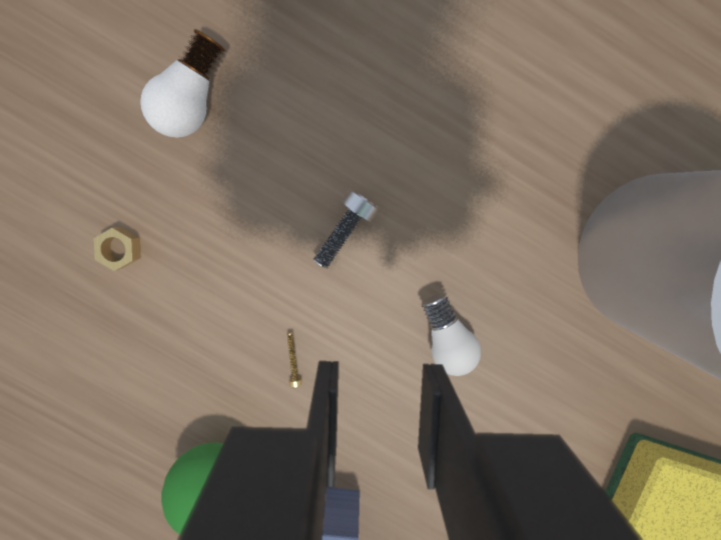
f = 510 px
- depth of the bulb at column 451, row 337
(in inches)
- I'd estimate 8.3 inches.
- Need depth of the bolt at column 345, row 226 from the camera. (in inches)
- Approximately 8.4 inches.
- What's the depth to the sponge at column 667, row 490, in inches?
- Approximately 8.4 inches.
